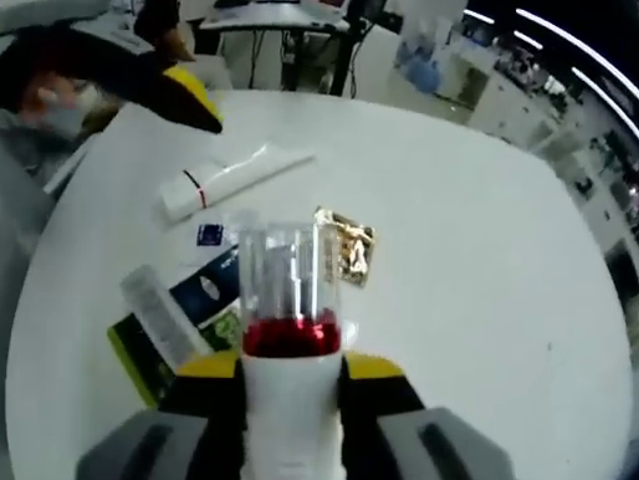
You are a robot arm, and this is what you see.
Prompt: Which of the point at (211,80) and the point at (187,340) is at the greater distance from the camera?
Response: the point at (211,80)

Prompt: Which of the point at (450,387) and the point at (259,306) is at the greater distance from the camera?
Response: the point at (450,387)

Prompt: Which of the point at (211,62) and the point at (356,317) is at the greater distance from the camera?
Response: the point at (211,62)

Prompt: depth from camera for the point at (240,372)
Response: 0.089m

Prompt: In the actual world, the point at (211,62) is how far from the point at (259,306)?
Response: 1.663m

Prompt: Taking depth into account, what's the distance between the point at (211,80) and the point at (187,340)?
Response: 1.503m

